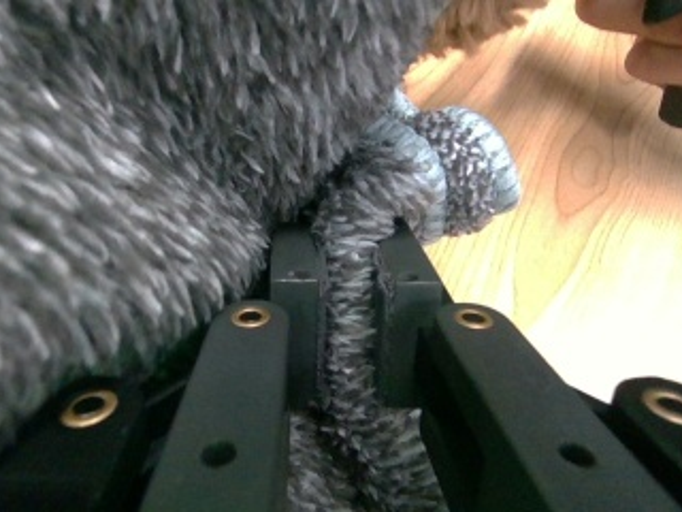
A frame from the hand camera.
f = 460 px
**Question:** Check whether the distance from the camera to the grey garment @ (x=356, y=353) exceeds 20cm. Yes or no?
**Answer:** No.

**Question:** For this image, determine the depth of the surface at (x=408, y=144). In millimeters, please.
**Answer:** 110mm.

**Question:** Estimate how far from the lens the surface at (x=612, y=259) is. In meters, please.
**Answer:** 0.182m.

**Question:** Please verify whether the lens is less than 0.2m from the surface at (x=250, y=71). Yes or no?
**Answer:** Yes.

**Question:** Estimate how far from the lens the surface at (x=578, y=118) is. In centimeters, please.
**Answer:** 21.5cm.

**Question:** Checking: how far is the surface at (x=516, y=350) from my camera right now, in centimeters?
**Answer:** 7.0cm.

